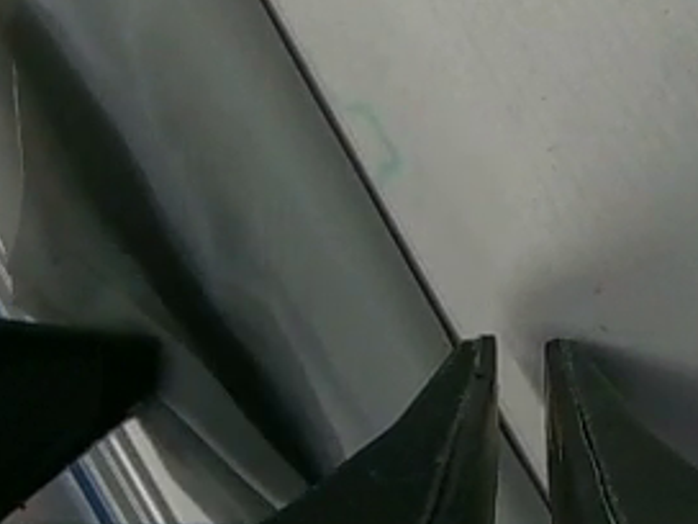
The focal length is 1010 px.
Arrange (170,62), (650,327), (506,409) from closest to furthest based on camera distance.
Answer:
1. (650,327)
2. (506,409)
3. (170,62)

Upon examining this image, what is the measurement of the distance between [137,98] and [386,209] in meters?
0.07

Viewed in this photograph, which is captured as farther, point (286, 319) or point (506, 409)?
point (286, 319)

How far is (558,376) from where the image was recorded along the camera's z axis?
13.4 cm

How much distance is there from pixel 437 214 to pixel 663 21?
5.9cm

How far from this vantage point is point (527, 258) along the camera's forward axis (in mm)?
147

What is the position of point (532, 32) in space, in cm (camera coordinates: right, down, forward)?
(2.3, -2.9, 12.5)

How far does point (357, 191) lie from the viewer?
173 mm

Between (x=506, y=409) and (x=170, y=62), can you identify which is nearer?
(x=506, y=409)

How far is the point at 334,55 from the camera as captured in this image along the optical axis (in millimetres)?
163

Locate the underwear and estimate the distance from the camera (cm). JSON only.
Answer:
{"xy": [127, 127], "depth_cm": 22.8}

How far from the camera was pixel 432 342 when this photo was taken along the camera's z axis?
175 mm

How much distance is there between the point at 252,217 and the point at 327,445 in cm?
5.3

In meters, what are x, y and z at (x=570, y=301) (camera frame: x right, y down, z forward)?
(0.032, 0.006, 0.143)

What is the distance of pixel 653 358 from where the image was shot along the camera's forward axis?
0.14m

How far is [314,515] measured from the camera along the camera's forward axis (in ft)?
0.28

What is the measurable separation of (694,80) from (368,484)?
0.06 meters

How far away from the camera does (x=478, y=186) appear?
0.15 metres
